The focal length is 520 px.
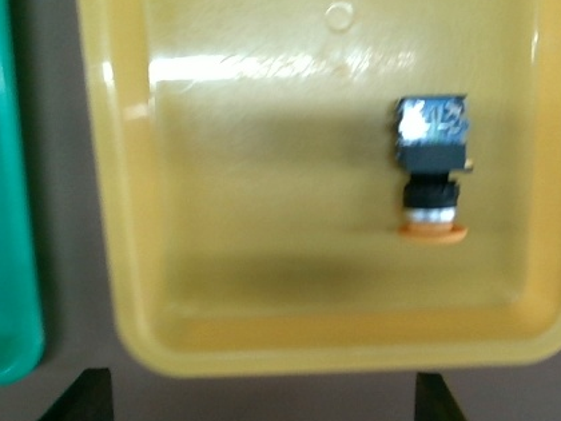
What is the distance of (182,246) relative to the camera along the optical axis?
31.2cm

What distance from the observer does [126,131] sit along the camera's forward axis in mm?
278

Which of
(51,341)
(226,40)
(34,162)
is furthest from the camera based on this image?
(51,341)

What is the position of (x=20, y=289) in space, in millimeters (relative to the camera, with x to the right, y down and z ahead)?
(-150, 46, 305)

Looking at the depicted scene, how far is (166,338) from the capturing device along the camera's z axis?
0.30 m

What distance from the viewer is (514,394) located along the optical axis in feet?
1.06

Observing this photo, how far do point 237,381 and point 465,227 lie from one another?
0.17 m

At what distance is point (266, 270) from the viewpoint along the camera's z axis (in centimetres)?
31.3

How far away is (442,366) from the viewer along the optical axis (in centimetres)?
32.0

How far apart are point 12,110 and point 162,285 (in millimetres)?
126

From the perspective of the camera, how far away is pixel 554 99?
0.895ft

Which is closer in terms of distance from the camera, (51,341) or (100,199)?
(100,199)

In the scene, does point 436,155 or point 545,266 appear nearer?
point 436,155

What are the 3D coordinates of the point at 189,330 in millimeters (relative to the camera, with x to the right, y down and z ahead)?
(-54, 72, 312)

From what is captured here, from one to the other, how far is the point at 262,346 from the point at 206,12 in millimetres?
191

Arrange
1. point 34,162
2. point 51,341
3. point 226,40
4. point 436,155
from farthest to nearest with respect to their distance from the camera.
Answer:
point 51,341
point 34,162
point 226,40
point 436,155

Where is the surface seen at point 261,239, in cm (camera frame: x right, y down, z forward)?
(-1.1, 1.7, 30.9)

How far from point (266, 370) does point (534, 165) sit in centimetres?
19.4

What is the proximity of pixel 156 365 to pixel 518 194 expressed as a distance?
0.759ft

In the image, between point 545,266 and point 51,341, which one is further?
point 51,341

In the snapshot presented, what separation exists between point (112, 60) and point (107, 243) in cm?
11.0

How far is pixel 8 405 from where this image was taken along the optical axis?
0.34m

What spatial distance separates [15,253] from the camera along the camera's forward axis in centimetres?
29.9
